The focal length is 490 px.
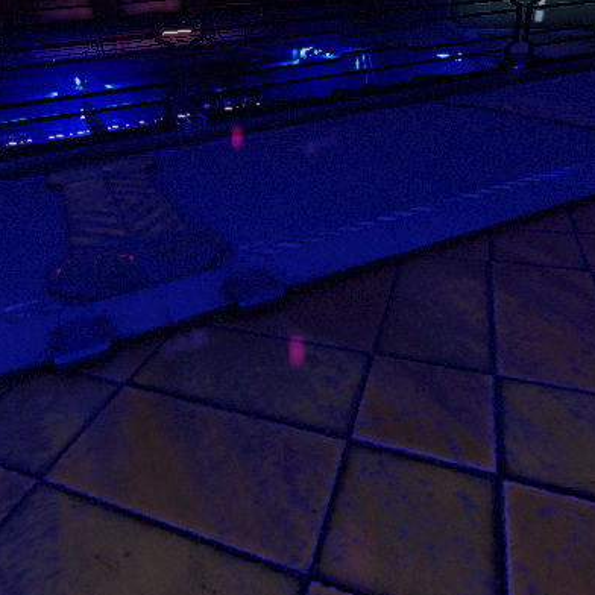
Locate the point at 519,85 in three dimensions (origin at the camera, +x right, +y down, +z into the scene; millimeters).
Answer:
(3299, -3183, 7122)

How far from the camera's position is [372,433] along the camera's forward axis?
1690 millimetres

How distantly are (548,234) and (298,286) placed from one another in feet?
4.88

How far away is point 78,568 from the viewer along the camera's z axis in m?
1.35

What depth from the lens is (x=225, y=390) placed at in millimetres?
1872

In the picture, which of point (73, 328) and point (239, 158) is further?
point (239, 158)

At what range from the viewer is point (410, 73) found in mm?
21549

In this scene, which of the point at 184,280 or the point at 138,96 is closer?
the point at 184,280

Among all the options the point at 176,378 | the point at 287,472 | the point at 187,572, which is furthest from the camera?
the point at 176,378

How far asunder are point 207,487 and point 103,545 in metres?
0.31

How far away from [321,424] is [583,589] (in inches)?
30.3

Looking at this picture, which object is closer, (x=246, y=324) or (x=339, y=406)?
(x=339, y=406)

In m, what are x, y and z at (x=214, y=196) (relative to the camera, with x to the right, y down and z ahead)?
(-0.69, -0.85, 3.91)

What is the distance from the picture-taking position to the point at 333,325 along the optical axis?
2.18 m

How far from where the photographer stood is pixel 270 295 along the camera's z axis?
2301 millimetres

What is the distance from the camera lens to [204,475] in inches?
61.9

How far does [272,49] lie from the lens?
16.8 meters

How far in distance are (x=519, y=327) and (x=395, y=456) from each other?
88 cm

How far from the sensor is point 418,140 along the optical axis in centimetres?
496

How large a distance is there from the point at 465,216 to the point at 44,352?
2.40 metres

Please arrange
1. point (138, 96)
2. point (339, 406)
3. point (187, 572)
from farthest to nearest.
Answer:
1. point (138, 96)
2. point (339, 406)
3. point (187, 572)

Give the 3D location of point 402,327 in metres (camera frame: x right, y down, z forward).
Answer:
(0.44, 0.11, 2.16)

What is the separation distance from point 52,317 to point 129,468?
1006 mm
